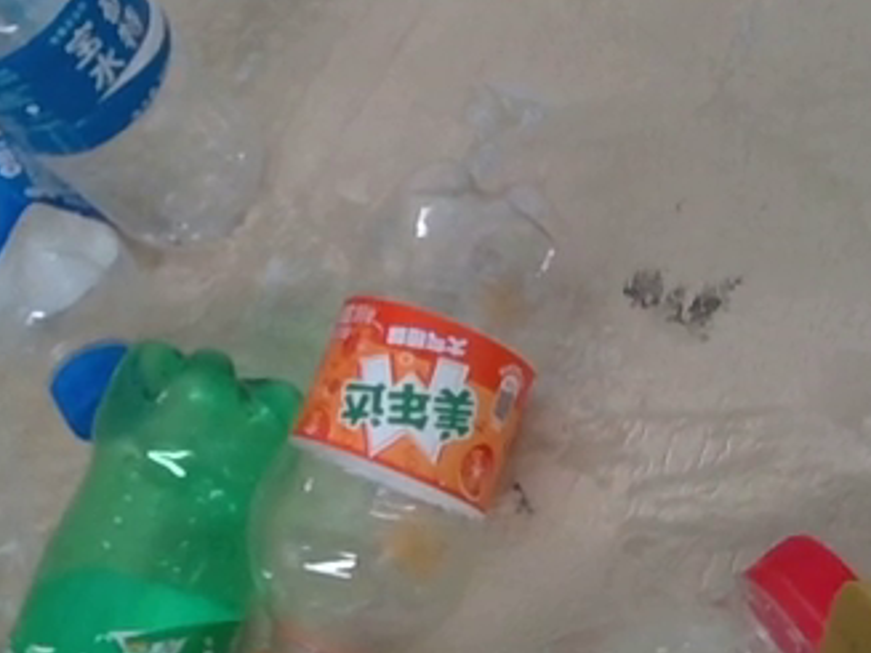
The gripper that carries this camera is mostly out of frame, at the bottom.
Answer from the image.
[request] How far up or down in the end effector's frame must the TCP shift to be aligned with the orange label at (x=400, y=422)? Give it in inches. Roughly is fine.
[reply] down by 3 inches
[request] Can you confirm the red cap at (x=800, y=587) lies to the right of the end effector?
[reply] yep
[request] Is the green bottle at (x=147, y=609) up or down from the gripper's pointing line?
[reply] down
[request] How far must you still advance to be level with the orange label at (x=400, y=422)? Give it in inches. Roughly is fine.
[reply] 6 inches
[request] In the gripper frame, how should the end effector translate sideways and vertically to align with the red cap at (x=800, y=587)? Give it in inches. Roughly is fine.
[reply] right by 4 inches, down by 4 inches
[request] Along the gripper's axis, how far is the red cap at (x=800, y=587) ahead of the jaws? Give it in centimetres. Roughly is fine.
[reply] 11 centimetres
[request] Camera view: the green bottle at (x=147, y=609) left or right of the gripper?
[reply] left
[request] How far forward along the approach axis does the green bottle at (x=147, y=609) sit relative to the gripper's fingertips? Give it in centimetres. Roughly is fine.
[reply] 14 centimetres
